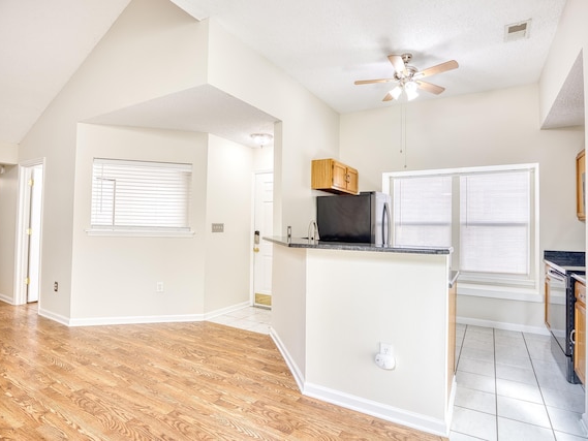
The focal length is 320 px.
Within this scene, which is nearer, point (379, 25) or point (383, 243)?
point (379, 25)

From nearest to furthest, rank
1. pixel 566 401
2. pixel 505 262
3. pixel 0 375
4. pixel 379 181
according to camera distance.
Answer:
pixel 566 401
pixel 0 375
pixel 505 262
pixel 379 181

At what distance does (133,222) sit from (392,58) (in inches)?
135

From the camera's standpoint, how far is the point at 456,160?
4.09m

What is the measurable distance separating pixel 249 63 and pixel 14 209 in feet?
13.9

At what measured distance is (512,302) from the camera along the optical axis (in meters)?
3.75

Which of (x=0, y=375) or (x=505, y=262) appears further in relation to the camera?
(x=505, y=262)

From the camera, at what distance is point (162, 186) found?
163 inches

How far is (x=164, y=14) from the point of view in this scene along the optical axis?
318 cm

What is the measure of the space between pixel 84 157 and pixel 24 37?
53.5 inches

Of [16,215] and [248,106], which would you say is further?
[16,215]

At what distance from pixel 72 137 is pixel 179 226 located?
1.60m

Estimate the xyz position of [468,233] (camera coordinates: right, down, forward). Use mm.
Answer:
(2272, 176, 4067)

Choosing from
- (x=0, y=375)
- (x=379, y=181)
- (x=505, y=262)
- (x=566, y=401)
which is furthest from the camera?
(x=379, y=181)

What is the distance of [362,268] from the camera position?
207 centimetres

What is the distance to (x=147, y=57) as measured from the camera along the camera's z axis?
10.9 ft

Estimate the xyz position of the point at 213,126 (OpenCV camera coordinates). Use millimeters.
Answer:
(-957, -1124, 3897)

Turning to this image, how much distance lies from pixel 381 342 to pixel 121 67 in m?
3.74

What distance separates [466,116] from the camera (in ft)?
13.3

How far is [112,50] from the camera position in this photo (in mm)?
3699

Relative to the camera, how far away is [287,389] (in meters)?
2.36

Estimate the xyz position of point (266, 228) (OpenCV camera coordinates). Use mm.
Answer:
(-406, 125, 4806)

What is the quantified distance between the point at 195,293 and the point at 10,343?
1778mm
